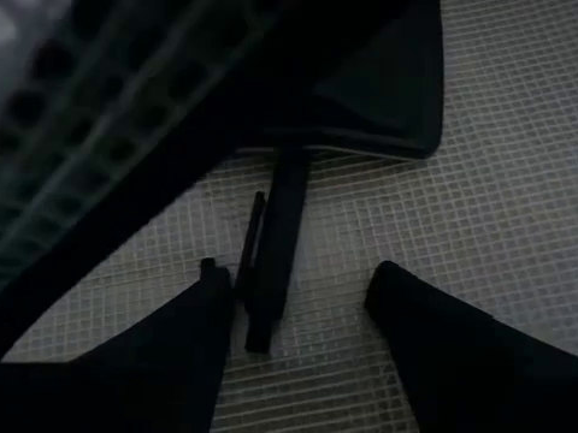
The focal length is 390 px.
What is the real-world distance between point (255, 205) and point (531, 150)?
0.084m

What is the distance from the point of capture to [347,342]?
0.103 meters

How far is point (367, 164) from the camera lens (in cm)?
11.9

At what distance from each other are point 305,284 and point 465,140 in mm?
66

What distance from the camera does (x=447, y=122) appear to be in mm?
123

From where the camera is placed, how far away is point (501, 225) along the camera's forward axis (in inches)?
4.39

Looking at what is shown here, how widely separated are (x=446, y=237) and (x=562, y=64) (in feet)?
0.238

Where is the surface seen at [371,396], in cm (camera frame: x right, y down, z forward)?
(2.1, 4.6, 9.9)

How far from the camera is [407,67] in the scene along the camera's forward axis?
117 mm

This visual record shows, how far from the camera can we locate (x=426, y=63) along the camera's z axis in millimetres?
119

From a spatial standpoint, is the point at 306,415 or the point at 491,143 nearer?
the point at 306,415

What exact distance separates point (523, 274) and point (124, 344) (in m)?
0.100

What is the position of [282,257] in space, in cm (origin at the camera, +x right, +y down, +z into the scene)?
(-0.2, 1.1, 10.3)

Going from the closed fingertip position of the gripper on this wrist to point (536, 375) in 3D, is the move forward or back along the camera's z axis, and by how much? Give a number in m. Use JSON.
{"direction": "back", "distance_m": 0.055}

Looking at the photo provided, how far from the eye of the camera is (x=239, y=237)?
114 millimetres

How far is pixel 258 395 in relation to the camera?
0.099 meters

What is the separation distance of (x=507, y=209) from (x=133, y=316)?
4.33 inches

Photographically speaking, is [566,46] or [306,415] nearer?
[306,415]

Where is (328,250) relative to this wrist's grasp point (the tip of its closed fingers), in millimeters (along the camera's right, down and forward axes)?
(7, -9, 1)

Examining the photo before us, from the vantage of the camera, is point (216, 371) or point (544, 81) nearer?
point (216, 371)

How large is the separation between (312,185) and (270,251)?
0.086 ft

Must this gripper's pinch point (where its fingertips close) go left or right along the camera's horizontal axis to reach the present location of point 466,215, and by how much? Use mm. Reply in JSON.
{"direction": "right", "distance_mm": 46}

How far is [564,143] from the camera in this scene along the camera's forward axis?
12.1cm

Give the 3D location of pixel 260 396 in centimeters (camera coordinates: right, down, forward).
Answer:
(-0.7, 4.6, 9.9)

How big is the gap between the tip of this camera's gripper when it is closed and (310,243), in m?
0.012
